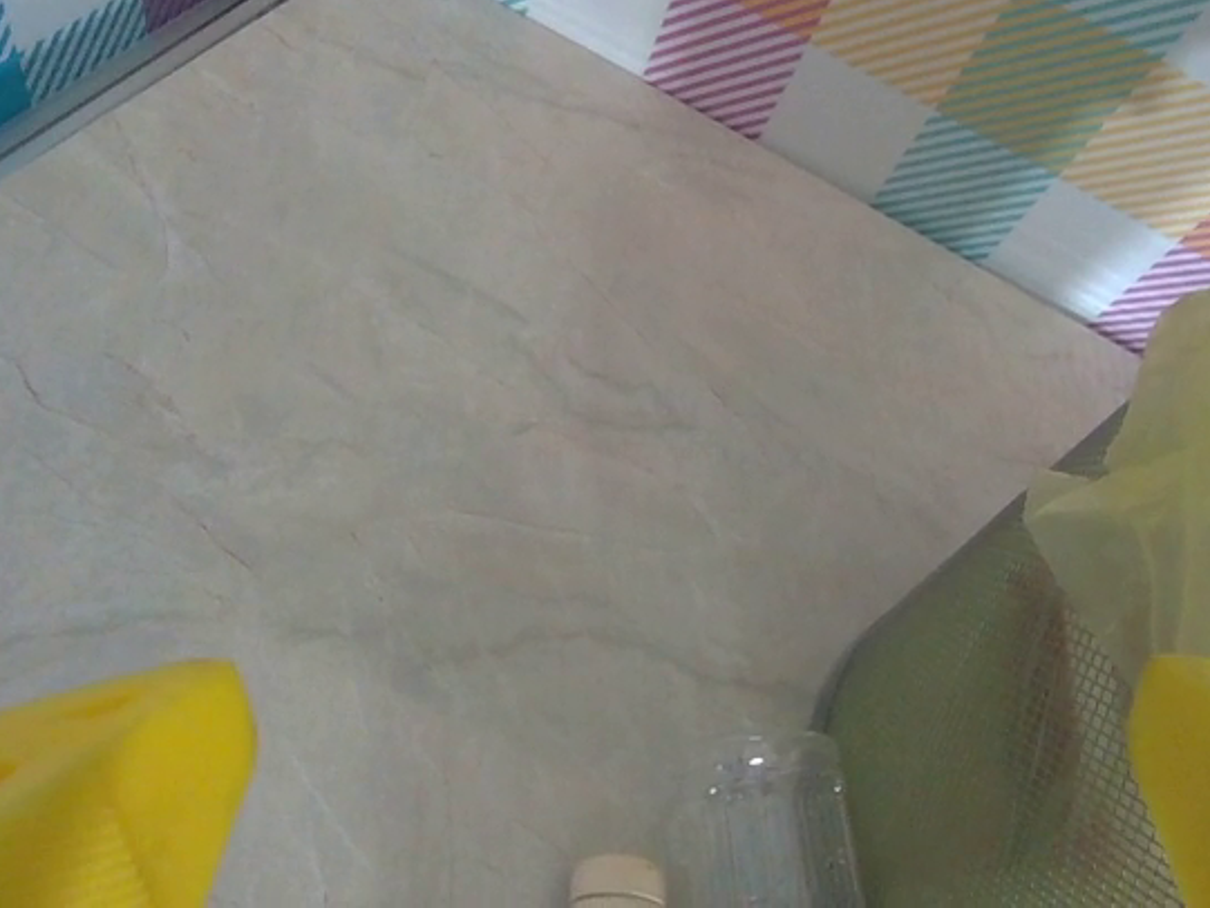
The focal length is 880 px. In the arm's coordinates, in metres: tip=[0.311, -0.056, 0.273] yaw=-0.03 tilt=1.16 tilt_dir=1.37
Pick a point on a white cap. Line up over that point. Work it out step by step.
White cap: at (602, 873)
Where the gripper would land: below the picture
Offset right in the picture: about 0.061 m
Offset up in the picture: about 0.023 m
Picture right, in the arm's axes = (cos(yaw), sin(yaw)) = (cos(-0.03), sin(-0.03)) = (1.000, -0.030)
Picture up, in the arm's axes = (-sin(yaw), cos(yaw)) = (0.030, 1.000)
Move = offset right * picture right + offset up * picture up = 0.061 * (1.000, -0.030) + 0.023 * (0.030, 1.000) = (0.062, 0.021) m
New position = tip + move = (0.311, -0.056) + (0.062, 0.021) = (0.373, -0.035) m
Distance to move = sqrt(0.062^2 + 0.021^2) = 0.065 m
Already lined up (within 0.02 m)? 0.065 >= 0.02, so no
